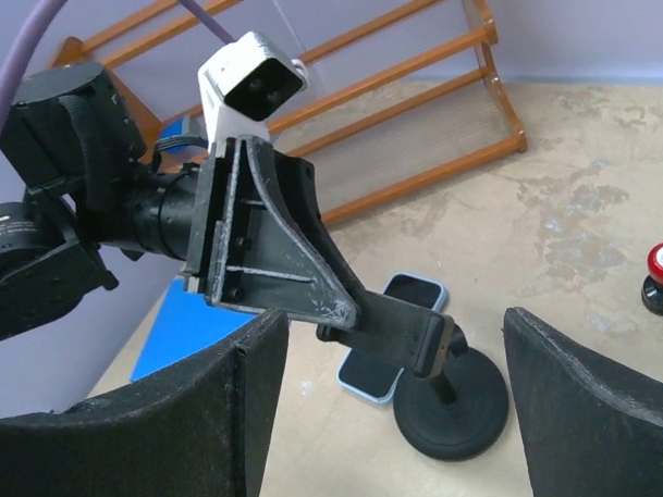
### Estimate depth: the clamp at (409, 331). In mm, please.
Around 265 millimeters

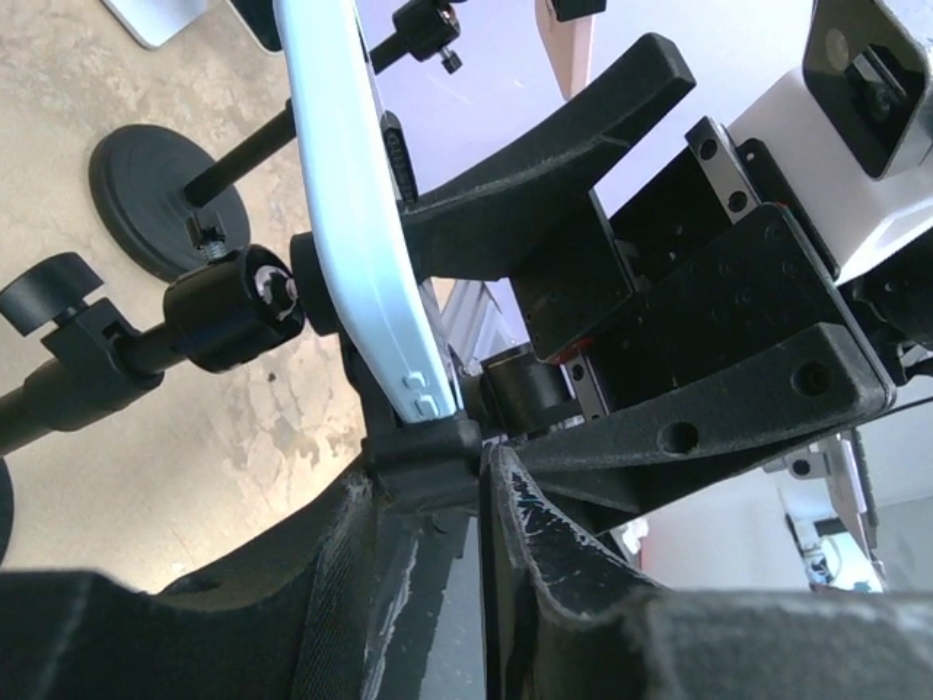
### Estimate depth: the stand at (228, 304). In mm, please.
Around 146 millimeters

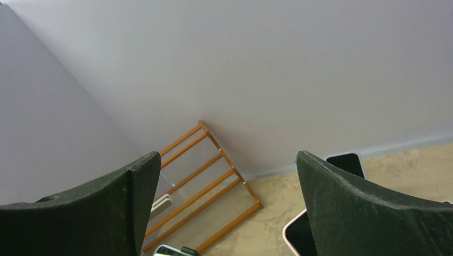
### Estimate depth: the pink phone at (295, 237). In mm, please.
Around 264 millimeters

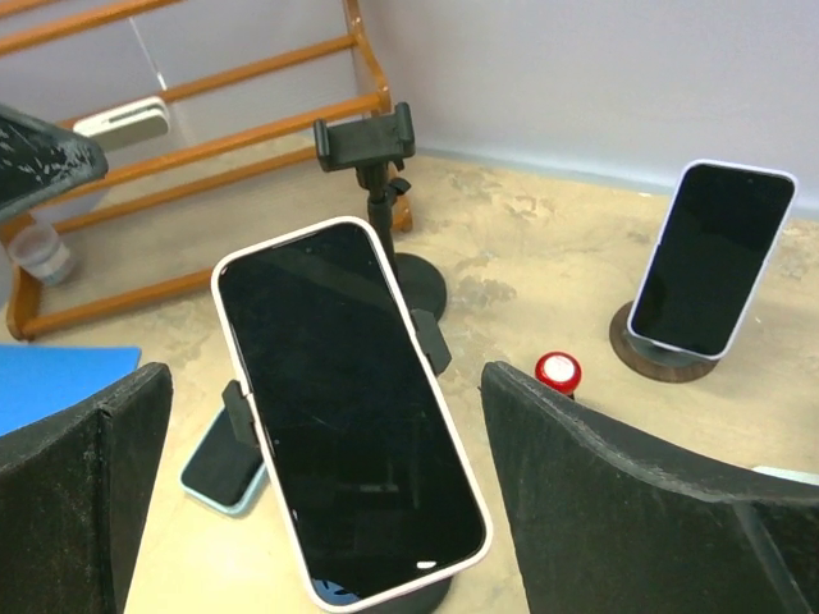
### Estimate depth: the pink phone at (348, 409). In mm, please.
Around 223 millimeters

